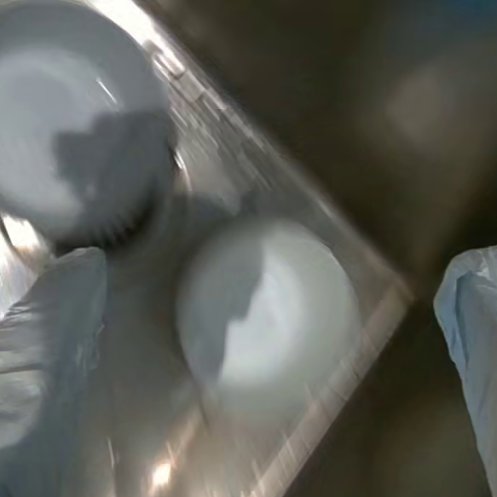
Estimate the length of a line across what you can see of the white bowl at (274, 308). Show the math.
True size ≈ 12.2 cm
Endpoints: (192, 371), (336, 261)
Apparent size = sqrt((336 - 192)^2 + (371 - 261)^2) = 181 px
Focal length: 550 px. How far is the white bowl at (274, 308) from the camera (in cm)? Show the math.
Distance from the camera = focal length * true size / apparent size = 550 * 12.2 / 181 = 37.1 cm
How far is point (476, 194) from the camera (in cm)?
29.5
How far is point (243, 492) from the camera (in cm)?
39.8
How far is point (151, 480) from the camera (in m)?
0.370
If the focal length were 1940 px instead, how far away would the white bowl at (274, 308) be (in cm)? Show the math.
Distance from the camera = focal length * true size / apparent size = 1940 * 12.2 / 181 = 130.8 cm
